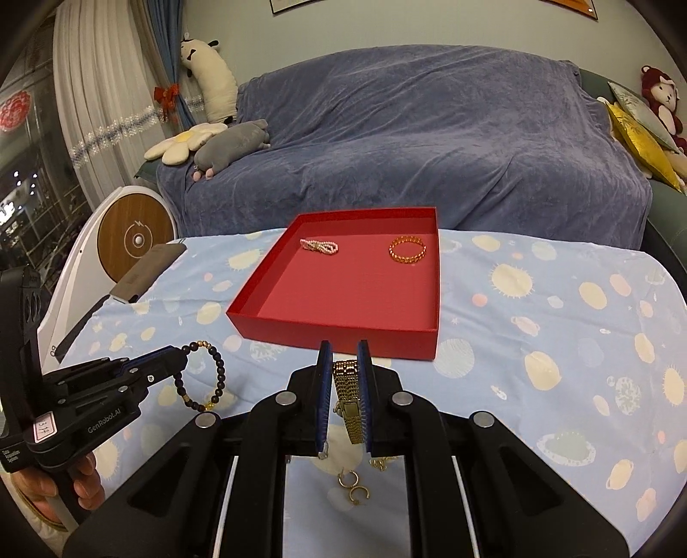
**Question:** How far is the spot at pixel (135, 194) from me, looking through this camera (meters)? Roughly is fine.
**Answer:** roughly 0.91m

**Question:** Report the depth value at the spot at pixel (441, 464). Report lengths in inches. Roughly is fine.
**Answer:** roughly 2in

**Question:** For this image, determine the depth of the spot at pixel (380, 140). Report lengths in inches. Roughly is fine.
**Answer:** roughly 37in

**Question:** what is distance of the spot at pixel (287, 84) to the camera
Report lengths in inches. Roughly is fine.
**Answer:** roughly 48in

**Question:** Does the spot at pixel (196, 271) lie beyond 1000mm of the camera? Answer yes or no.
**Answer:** no

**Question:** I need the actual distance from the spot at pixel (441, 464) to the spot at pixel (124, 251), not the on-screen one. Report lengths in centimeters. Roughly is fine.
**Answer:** roughly 134cm

